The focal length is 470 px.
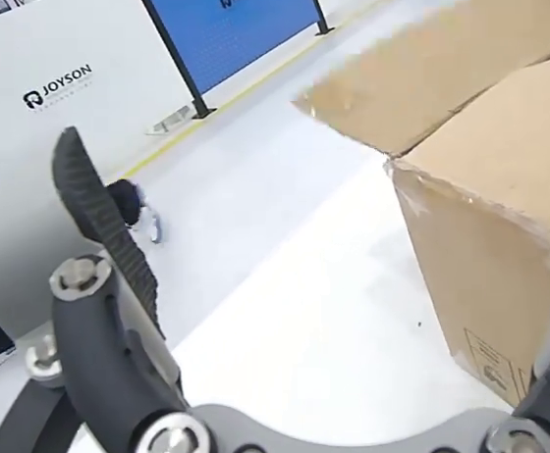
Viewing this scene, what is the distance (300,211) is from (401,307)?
1.448 meters

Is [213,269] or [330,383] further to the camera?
[213,269]

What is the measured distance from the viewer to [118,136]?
2923 millimetres

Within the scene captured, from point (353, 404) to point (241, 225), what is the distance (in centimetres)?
160.4

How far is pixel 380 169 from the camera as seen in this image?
562 millimetres

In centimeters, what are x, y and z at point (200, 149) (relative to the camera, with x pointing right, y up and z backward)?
(-42.4, 44.0, -274.9)

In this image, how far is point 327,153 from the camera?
2.100 meters

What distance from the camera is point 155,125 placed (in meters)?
3.156

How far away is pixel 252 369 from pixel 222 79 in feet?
9.863

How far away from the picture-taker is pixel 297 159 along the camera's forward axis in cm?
217.2

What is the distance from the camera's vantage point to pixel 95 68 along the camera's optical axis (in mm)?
2729

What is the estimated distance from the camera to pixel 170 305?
1.715 metres

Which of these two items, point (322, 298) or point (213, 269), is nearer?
point (322, 298)

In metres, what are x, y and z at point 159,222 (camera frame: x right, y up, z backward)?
(-0.514, 0.025, -2.234)

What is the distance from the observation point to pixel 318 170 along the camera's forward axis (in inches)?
79.41

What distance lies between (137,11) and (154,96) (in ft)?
1.703

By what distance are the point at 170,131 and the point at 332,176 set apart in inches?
64.14

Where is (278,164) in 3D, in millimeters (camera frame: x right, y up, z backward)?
(15, 289, -2215)

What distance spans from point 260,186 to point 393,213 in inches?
64.42

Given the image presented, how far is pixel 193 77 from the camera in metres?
3.064
